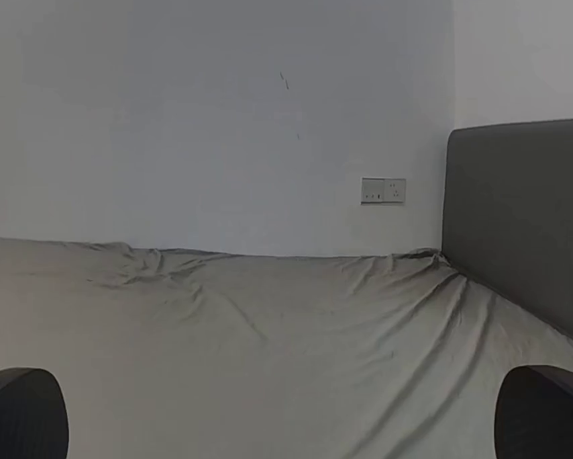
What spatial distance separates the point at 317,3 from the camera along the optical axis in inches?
49.47

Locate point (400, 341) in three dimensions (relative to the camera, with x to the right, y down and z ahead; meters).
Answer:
(0.245, 0.246, 0.785)

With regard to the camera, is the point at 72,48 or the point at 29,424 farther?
the point at 72,48

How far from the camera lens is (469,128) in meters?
1.210

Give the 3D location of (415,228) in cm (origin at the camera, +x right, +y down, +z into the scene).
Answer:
(50.7, 0.4, 144.7)

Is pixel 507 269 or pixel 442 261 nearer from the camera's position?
pixel 507 269

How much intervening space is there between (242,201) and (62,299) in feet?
2.369

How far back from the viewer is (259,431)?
0.515 metres

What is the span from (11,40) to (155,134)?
2.653 ft

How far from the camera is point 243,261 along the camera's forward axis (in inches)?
52.62

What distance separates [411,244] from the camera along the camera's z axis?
4.783 feet

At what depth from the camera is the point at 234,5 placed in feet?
4.081

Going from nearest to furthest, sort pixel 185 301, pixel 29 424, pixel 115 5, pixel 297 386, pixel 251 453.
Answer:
pixel 29 424 → pixel 251 453 → pixel 297 386 → pixel 185 301 → pixel 115 5

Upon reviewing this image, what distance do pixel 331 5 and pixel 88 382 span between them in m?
1.401

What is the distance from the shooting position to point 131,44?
1.249 metres

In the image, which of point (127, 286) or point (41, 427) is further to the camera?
point (127, 286)

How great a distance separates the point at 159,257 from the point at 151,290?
286 millimetres

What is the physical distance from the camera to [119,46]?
1.247m

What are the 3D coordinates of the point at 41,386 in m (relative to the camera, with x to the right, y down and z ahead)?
(-0.059, 0.040, 0.077)

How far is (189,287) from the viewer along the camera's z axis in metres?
1.065

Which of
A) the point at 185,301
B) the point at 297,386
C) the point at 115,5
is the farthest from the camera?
the point at 115,5

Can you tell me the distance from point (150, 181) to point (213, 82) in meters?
0.433

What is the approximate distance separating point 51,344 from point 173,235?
0.762m
